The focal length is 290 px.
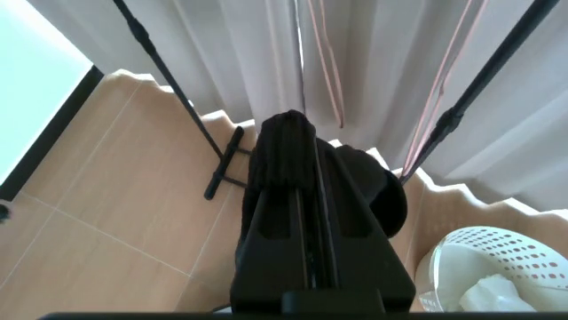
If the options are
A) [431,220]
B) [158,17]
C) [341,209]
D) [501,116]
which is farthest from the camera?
[431,220]

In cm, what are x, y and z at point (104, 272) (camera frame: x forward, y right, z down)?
(129.7, -81.6, 51.1)

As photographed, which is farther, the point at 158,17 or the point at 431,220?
the point at 431,220

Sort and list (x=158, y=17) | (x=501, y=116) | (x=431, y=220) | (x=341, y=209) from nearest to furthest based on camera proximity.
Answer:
(x=341, y=209)
(x=501, y=116)
(x=158, y=17)
(x=431, y=220)

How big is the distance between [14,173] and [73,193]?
0.323 m

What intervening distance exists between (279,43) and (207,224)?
2.887ft

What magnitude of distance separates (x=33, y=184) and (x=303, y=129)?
196.0 centimetres

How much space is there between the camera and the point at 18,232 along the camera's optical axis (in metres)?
1.412

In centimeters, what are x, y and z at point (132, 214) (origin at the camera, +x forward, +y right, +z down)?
(140.5, -74.0, 26.8)

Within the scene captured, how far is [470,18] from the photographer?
572 millimetres

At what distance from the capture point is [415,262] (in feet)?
3.923

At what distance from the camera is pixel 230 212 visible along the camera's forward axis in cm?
136.9

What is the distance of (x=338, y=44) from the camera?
2.665ft

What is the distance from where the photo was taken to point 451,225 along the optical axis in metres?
1.243

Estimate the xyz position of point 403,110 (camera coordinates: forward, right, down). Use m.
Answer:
(0.955, 0.394, -0.162)

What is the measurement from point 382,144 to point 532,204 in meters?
0.641

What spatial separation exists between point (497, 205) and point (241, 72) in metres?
1.219

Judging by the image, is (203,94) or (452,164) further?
(203,94)

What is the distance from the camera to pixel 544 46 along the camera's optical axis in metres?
0.597

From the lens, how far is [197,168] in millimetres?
1484

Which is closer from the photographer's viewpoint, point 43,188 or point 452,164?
point 452,164

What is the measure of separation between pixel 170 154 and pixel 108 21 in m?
0.658

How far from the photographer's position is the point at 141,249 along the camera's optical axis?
133.0 centimetres
